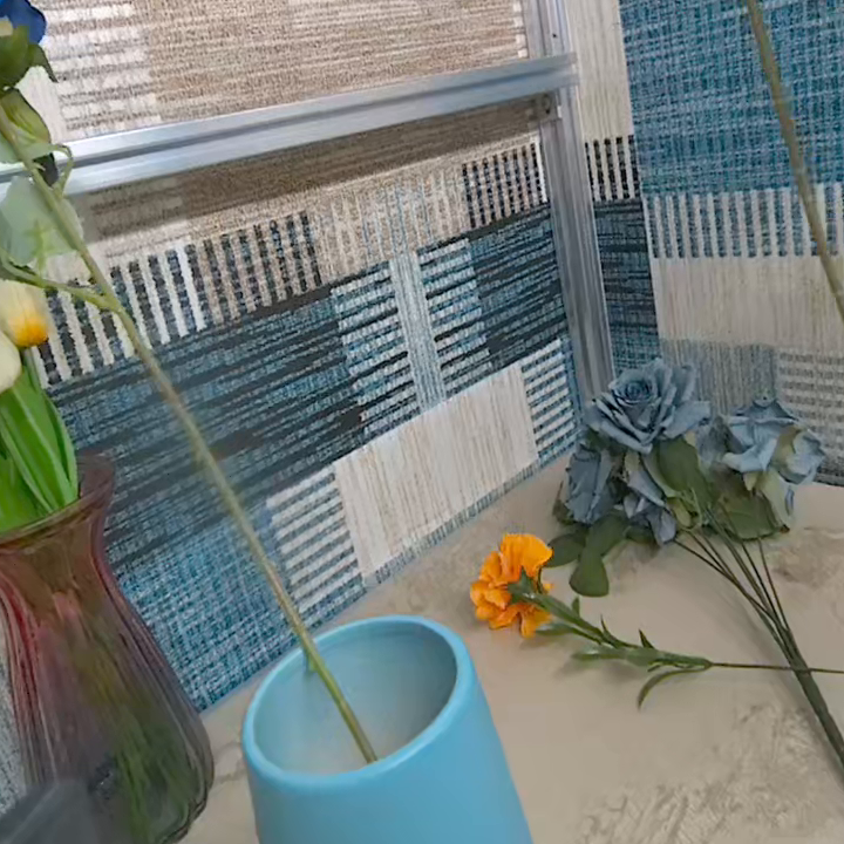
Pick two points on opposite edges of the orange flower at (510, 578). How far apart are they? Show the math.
Actual size ~ 6.8 cm
Opposite edges: (507, 626), (513, 534)
Size in the image = sqrt((513 - 507)**2 + (626 - 534)**2) = 92 px
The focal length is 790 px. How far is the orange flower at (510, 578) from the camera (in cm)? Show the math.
Distance = focal length * actual size / size in the image = 790 * 6.8 / 92 = 58.4 cm
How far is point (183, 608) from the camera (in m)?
0.62
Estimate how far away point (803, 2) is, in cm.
65.3
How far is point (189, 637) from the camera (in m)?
0.62
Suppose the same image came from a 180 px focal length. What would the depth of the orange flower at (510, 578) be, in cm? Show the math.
Distance = focal length * actual size / size in the image = 180 * 6.8 / 92 = 13.3 cm
